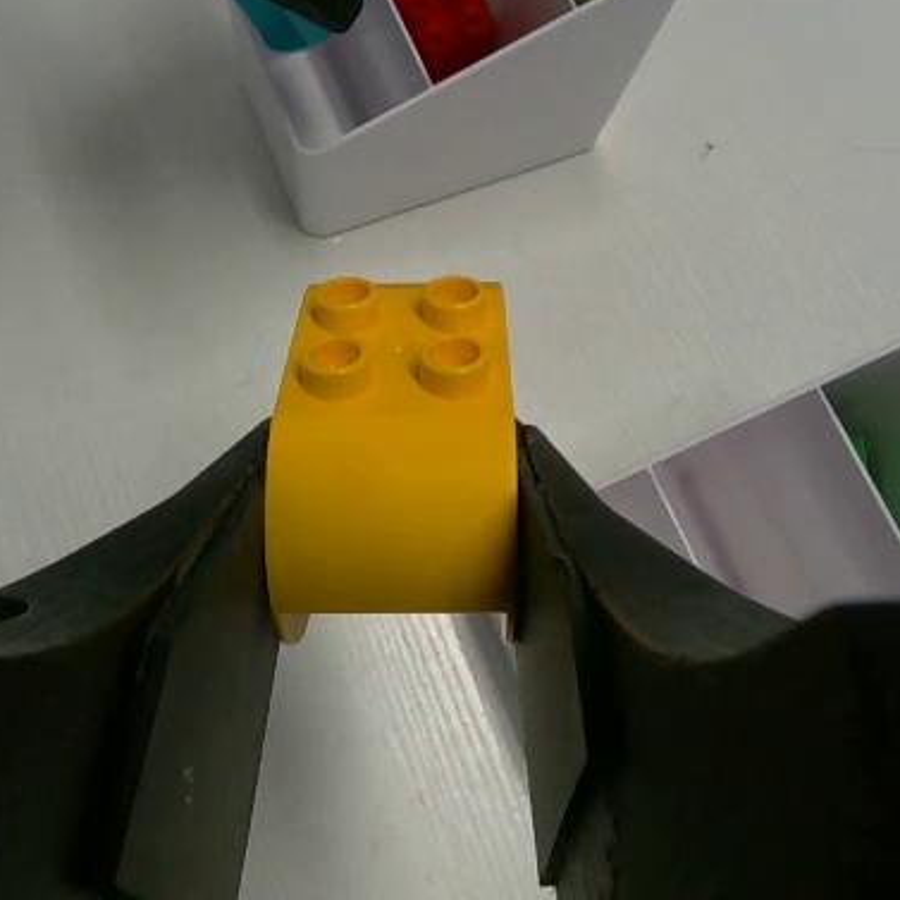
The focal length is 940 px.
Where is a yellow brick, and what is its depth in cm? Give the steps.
Pixel: (390, 459)
Endpoints: (271, 449), (514, 441)
Size in pixels = sqrt((514 - 271)^2 + (449 - 441)^2) = 243 px
Actual size ≈ 3.1 cm
Distance from the camera = focal length * actual size / size in pixels = 940 * 3.1 / 243 = 12.0 cm
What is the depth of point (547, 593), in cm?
9.1
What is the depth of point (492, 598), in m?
0.120
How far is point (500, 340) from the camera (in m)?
0.139
